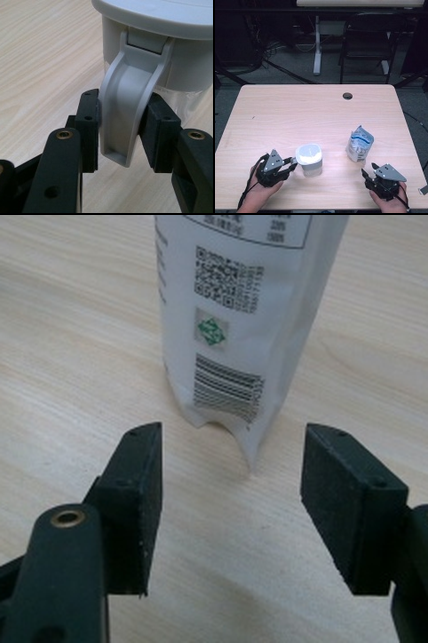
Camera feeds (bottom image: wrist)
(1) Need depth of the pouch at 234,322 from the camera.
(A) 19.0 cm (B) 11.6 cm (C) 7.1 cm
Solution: B
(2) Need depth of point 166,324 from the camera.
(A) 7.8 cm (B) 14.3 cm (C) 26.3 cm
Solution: B
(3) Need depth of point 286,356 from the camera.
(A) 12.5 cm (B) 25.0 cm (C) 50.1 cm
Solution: A
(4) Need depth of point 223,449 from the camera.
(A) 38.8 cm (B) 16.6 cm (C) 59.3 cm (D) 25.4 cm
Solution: B
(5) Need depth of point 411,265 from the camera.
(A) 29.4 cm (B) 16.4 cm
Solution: A
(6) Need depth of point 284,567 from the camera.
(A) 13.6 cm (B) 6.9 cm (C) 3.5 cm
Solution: A
